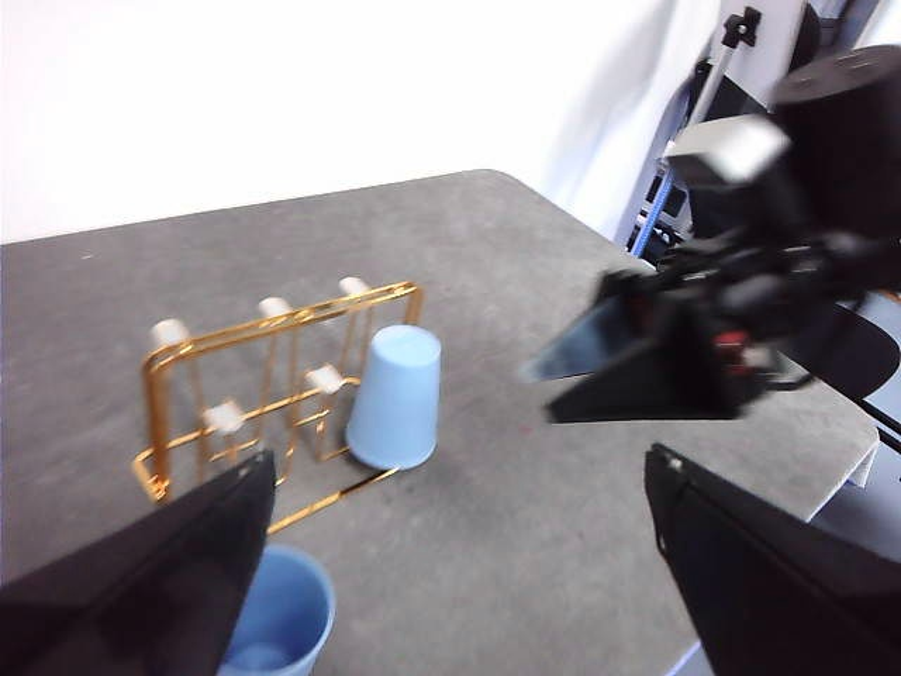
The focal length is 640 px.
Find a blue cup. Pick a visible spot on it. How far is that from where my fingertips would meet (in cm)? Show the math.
Where the fingertips would meet: pixel (460, 467), depth ≈ 13.3 cm
Blue cup: pixel (392, 428), depth ≈ 55.2 cm
Ahead = object depth - fingertip depth = 55.2 - 13.3 = 41.9 cm
Right of the fingertips ≈ -5.9 cm
Down from the fingertips ≈ 5.1 cm
Distance = sqrt(ahead^2 + right^2 + down^2) = sqrt(41.9^2 + (-5.9)^2 + 5.1^2) = 42.6 cm
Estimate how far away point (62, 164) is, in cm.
73.4
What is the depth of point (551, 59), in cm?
113.8
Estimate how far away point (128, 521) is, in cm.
51.9
